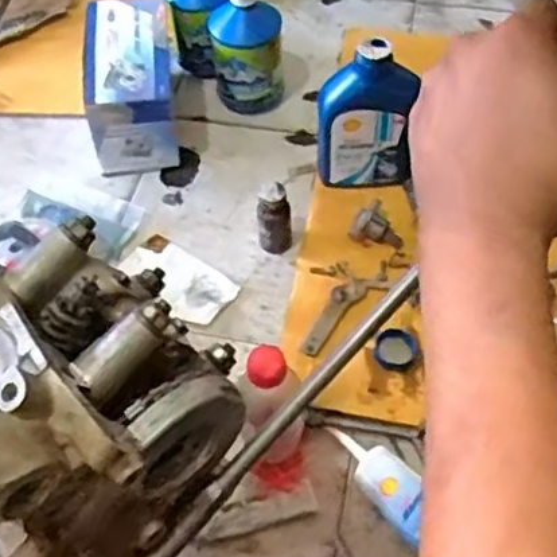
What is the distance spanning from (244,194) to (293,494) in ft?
1.184

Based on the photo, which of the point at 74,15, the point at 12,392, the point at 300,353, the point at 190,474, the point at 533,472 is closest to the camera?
the point at 533,472

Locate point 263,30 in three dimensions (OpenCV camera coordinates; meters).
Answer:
(-0.019, -0.297, 0.897)

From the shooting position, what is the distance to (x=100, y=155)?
3.034 feet

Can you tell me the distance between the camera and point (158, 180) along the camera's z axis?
0.952 m

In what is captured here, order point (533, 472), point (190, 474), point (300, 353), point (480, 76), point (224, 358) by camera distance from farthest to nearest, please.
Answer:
1. point (300, 353)
2. point (224, 358)
3. point (190, 474)
4. point (480, 76)
5. point (533, 472)

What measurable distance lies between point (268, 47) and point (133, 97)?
0.577 ft

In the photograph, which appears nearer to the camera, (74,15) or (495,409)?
(495,409)

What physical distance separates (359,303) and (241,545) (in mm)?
258

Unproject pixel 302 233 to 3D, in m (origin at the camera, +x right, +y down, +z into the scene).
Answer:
(0.027, -0.053, 0.883)

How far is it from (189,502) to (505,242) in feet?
0.605

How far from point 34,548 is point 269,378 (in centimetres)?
29.4

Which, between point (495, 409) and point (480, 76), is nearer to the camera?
point (495, 409)

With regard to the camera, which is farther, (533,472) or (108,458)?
(108,458)

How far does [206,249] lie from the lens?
88.5cm

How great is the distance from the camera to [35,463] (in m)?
0.281

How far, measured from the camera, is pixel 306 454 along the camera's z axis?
738 millimetres

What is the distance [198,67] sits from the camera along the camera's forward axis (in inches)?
40.45

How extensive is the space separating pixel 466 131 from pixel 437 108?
25 mm

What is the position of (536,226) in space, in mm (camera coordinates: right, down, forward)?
(99, -20, 296)

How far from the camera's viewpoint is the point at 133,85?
859 mm

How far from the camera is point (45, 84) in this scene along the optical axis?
1.037 meters

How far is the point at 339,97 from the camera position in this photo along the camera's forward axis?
805mm
